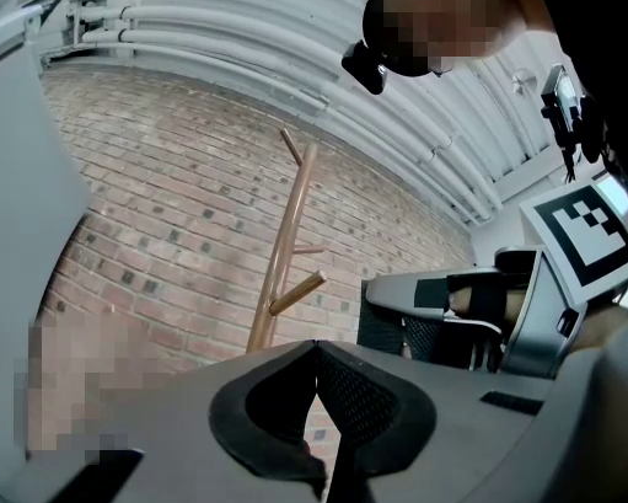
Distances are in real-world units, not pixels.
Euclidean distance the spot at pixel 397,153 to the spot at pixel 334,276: 106.4 centimetres
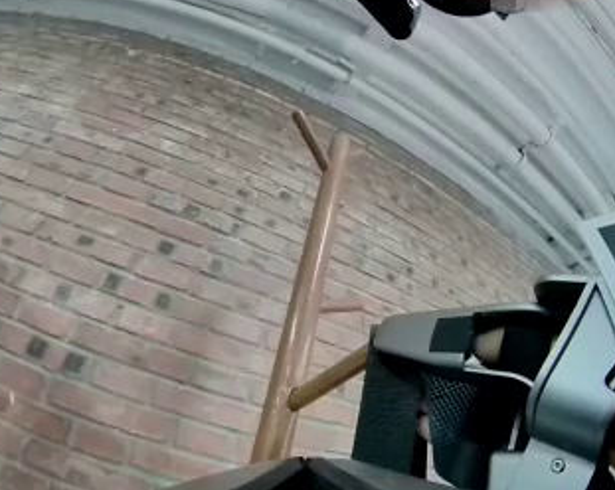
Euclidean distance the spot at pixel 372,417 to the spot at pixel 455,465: 5.8 centimetres
